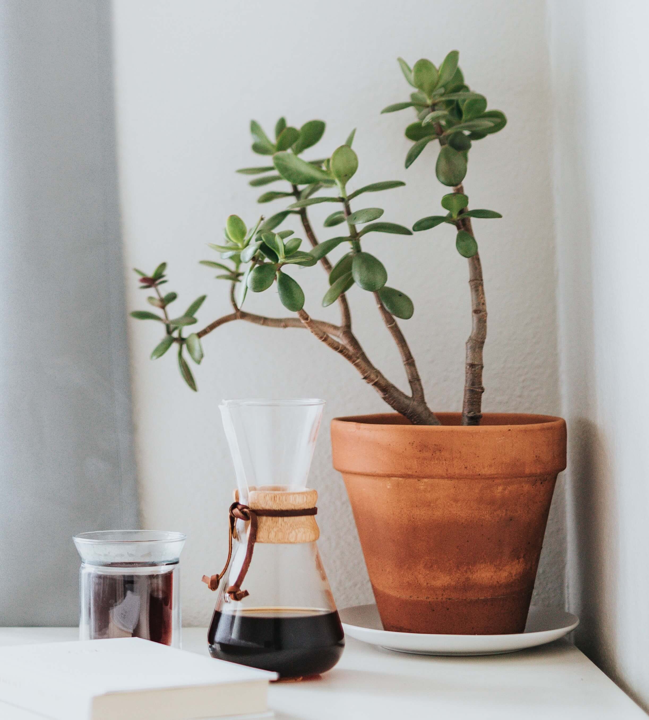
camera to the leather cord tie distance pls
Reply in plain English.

The distance from the camera to the leather cord tie is 900 mm.

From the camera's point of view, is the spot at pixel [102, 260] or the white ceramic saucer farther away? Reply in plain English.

Of the white ceramic saucer and the spot at pixel [102, 260], the one farther from the camera is the spot at pixel [102, 260].

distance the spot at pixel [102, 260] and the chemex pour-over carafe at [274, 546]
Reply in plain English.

The distance from the spot at pixel [102, 260] to the chemex pour-over carafe at [274, 546] is 381 mm.

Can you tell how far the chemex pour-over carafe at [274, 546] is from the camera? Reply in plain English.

Along the camera's viewing axis, the chemex pour-over carafe at [274, 546] is 900 mm out.

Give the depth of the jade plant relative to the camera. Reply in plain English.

In this image, the depth of the jade plant is roughly 983 mm.

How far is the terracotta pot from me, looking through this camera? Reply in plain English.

The distance between the lens and the terracotta pot is 942 mm.

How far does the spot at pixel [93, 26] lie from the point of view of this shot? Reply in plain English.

The spot at pixel [93, 26] sits 1136 mm from the camera.

